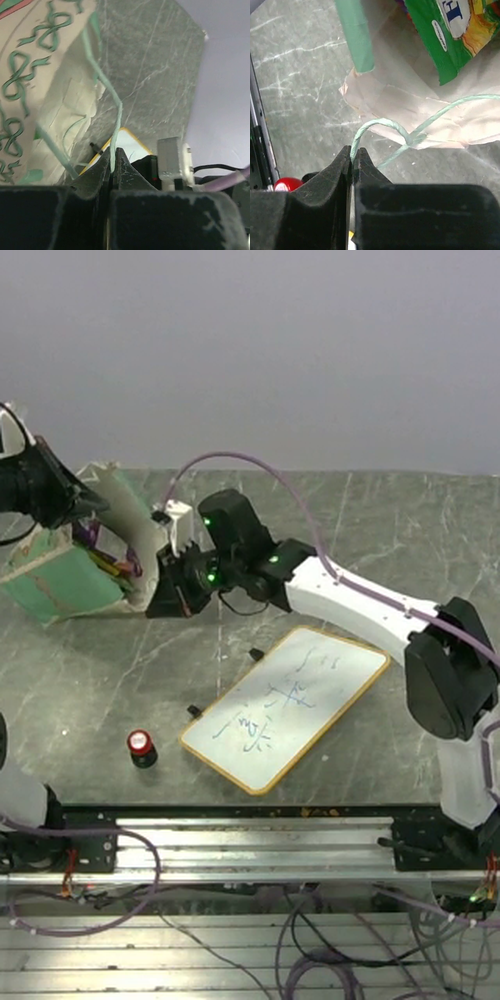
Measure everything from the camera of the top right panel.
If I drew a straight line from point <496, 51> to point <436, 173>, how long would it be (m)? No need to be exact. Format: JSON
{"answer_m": 0.15}
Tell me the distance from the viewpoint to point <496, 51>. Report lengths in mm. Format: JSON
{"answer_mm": 259}
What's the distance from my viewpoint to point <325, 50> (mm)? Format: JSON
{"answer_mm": 377}
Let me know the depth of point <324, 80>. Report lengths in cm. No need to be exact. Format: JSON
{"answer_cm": 37}
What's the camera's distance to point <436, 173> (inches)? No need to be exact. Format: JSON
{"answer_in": 11}
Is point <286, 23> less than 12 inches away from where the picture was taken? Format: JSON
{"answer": false}
